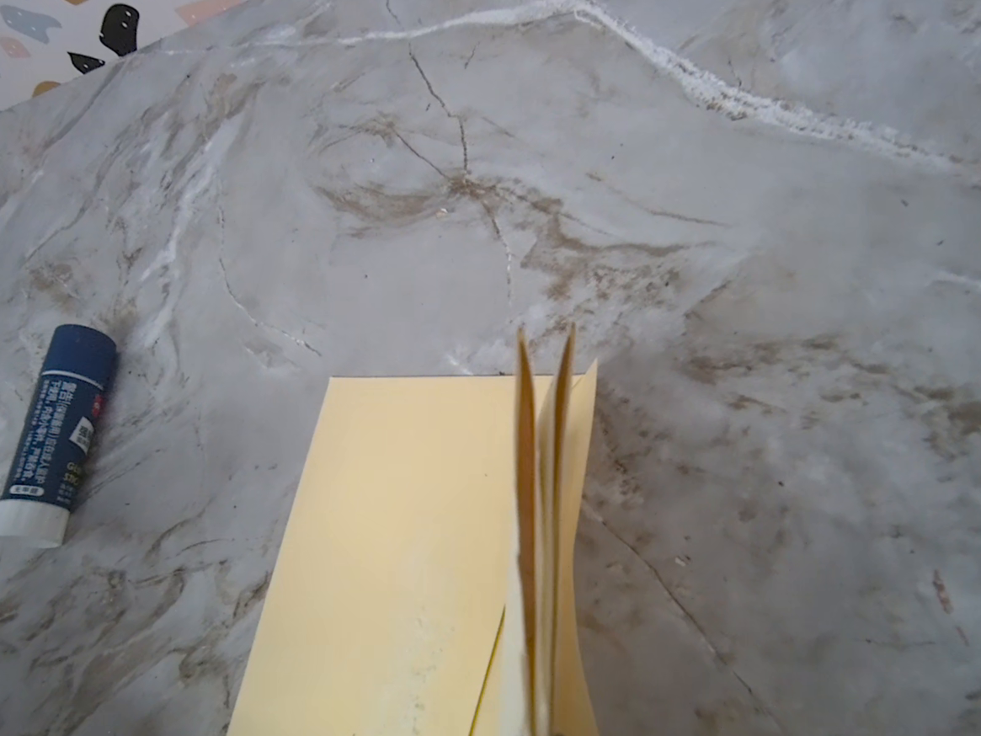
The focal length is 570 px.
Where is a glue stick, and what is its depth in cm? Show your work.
Location: (50, 439)
Opposite edges: (23, 543), (94, 329)
Span in the image = √((94 − 23)² + (543 − 329)²) = 225 px
Physical span ≈ 9.8 cm
Depth = focal length × physical span ÷ span in the image = 570 × 9.8 ÷ 225 = 24.8 cm
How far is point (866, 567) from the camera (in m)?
0.145
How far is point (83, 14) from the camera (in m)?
0.419
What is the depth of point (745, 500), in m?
0.161
